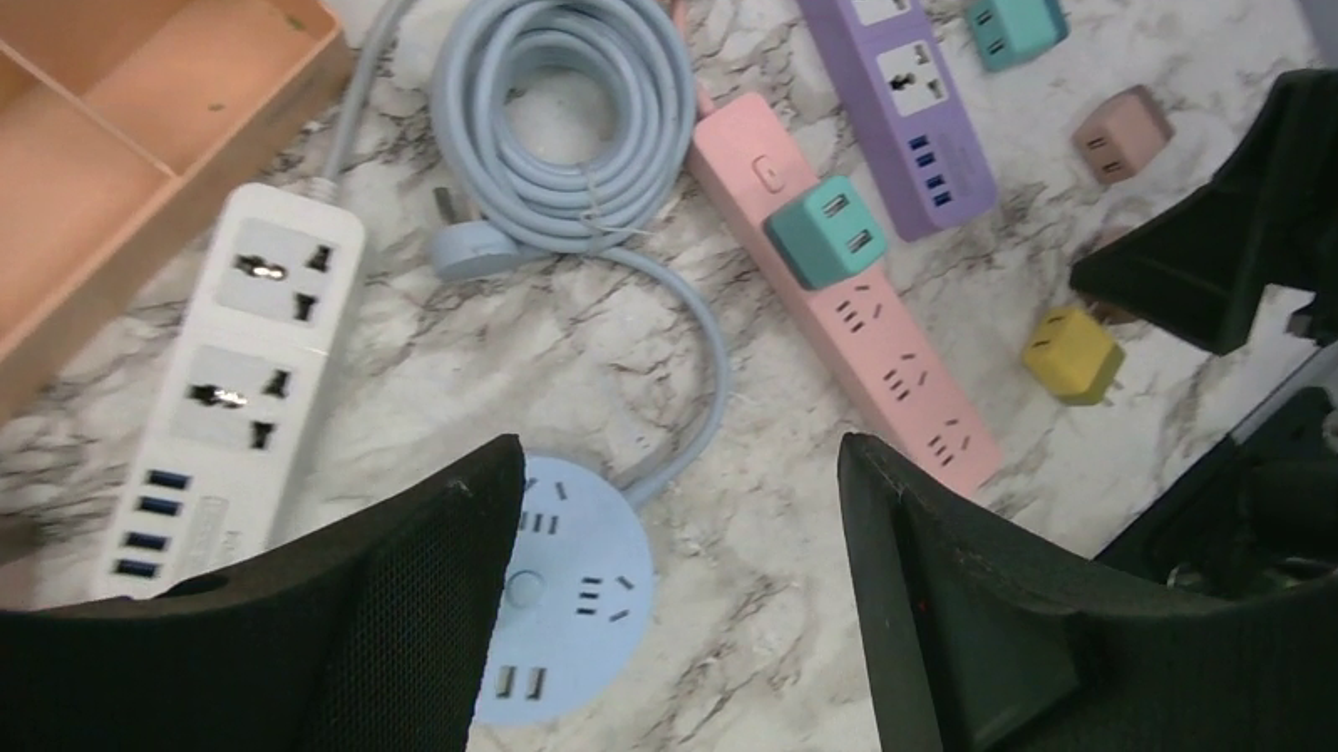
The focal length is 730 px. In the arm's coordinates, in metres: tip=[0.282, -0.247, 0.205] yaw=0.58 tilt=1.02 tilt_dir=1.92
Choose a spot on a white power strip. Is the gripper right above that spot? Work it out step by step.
White power strip: pixel (223, 449)
Where the gripper would land: (547, 441)
Gap right in the image ~ -0.119 m
Gap up in the image ~ -0.003 m
Image right, in the arm's axes = (cos(yaw), sin(yaw)) = (cos(0.58), sin(0.58)) = (0.836, 0.548)
Image up, in the arm's axes = (-sin(yaw), cos(yaw)) = (-0.548, 0.836)
Move = gap right * image right + gap up * image up = -0.119 * (0.836, 0.548) + (-0.003) * (-0.548, 0.836) = (-0.098, -0.068) m
Target = tip + move = (0.282, -0.247) + (-0.098, -0.068) = (0.184, -0.315) m
Length of the move = sqrt((-0.098)**2 + (-0.068)**2) = 0.119 m
Lined up (within 0.02 m)? 0.119 >= 0.02, so no
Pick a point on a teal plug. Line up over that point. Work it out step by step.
Teal plug: pixel (826, 233)
Where the gripper would land: (547, 441)
Gap right in the image ~ 0.100 m
Gap up in the image ~ 0.085 m
Image right, in the arm's axes = (cos(yaw), sin(yaw)) = (cos(0.58), sin(0.58)) = (0.836, 0.548)
Image up, in the arm's axes = (-sin(yaw), cos(yaw)) = (-0.548, 0.836)
Move = gap right * image right + gap up * image up = 0.100 * (0.836, 0.548) + 0.085 * (-0.548, 0.836) = (0.037, 0.126) m
Target = tip + move = (0.282, -0.247) + (0.037, 0.126) = (0.319, -0.121) m
Length of the move = sqrt(0.037**2 + 0.126**2) = 0.131 m
Lined up before the move (within 0.02 m)? 0.131 >= 0.02, so no
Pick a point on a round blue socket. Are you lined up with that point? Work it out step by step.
Round blue socket: pixel (578, 585)
Where the gripper would land: (547, 441)
Gap right in the image ~ 0.010 m
Gap up in the image ~ -0.059 m
Image right, in the arm's axes = (cos(yaw), sin(yaw)) = (cos(0.58), sin(0.58)) = (0.836, 0.548)
Image up, in the arm's axes = (-sin(yaw), cos(yaw)) = (-0.548, 0.836)
Move = gap right * image right + gap up * image up = 0.010 * (0.836, 0.548) + (-0.059) * (-0.548, 0.836) = (0.041, -0.044) m
Target = tip + move = (0.282, -0.247) + (0.041, -0.044) = (0.323, -0.291) m
Length of the move = sqrt(0.041**2 + (-0.044)**2) = 0.060 m
Lined up (within 0.02 m)? 0.060 >= 0.02, so no
